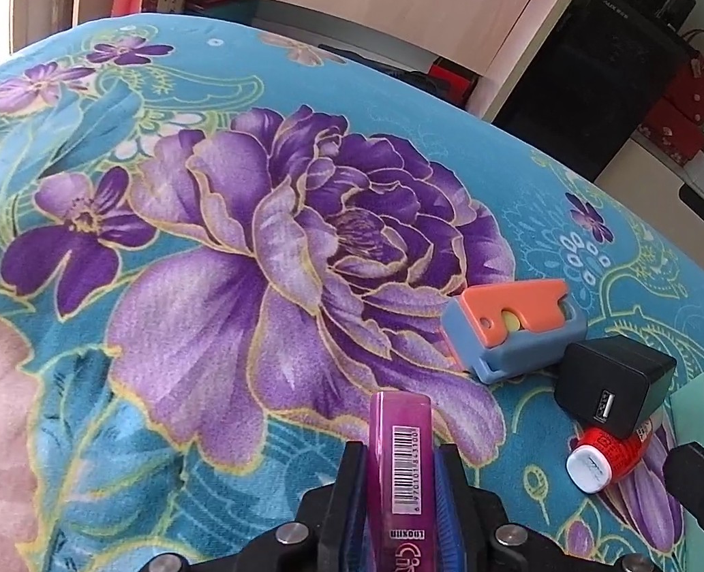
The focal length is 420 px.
Give the pixel coordinates of a purple lighter.
Answer:
397,532
how far away is the orange-blue cutter from the camera in this shot
Roughly is fine. Spell it out.
Answer:
Sixteen centimetres
Where in the image can you see a flowered blanket?
Answer:
116,274
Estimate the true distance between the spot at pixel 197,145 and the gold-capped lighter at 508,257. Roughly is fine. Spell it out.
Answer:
Not visible
